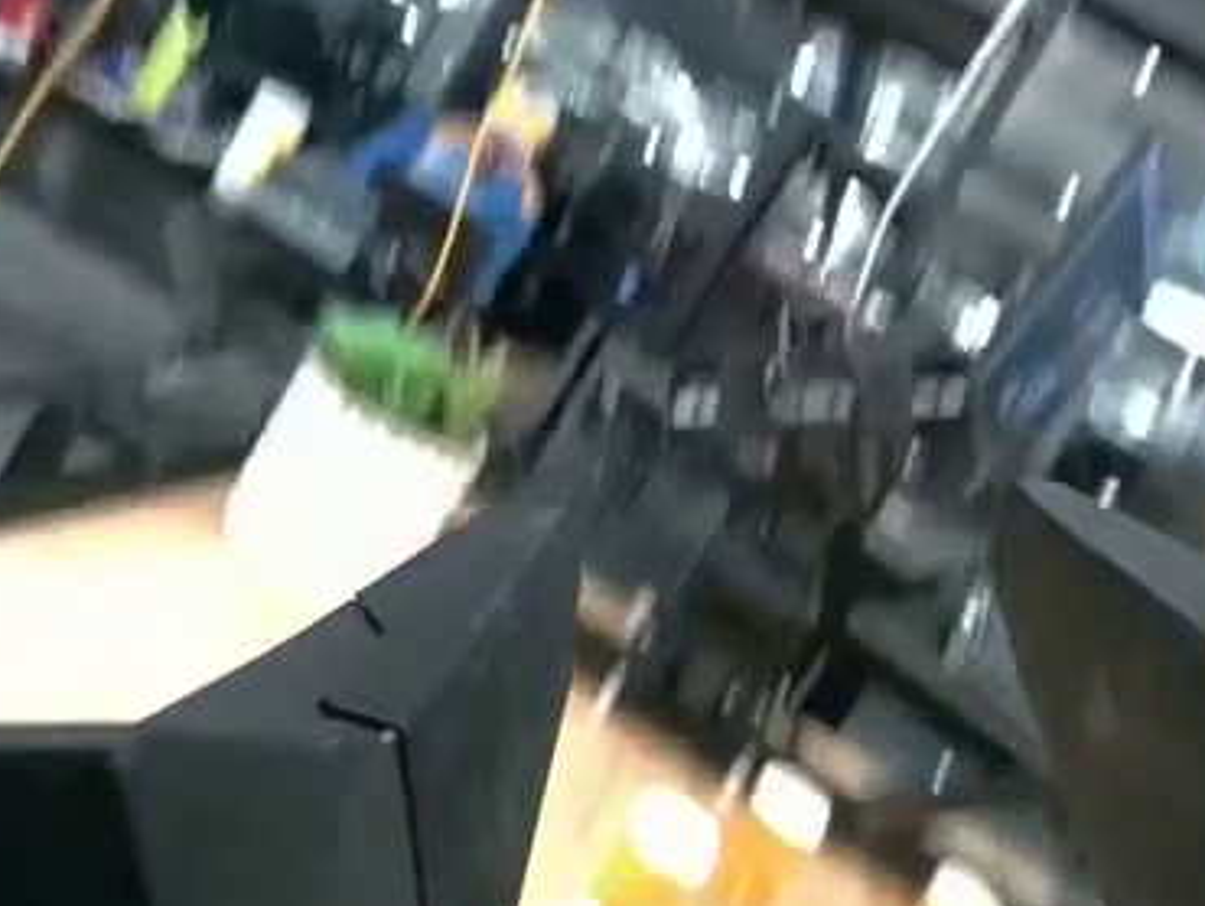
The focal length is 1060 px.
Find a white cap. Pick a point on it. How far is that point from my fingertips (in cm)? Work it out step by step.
Where the fingertips would meet: at (784, 534), depth ≈ 11.0 cm
White cap: at (789, 800), depth ≈ 63.6 cm
Forward = object depth - fingertip depth = 63.6 - 11.0 = 52.6 cm
Right of the fingertips ≈ 5.2 cm
Down from the fingertips ≈ 25.3 cm
Total distance = sqrt(forward^2 + right^2 + down^2) = sqrt(52.6^2 + 5.2^2 + 25.3^2) = 58.6 cm
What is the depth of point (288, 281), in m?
2.000
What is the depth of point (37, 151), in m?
3.402
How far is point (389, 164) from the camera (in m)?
2.220
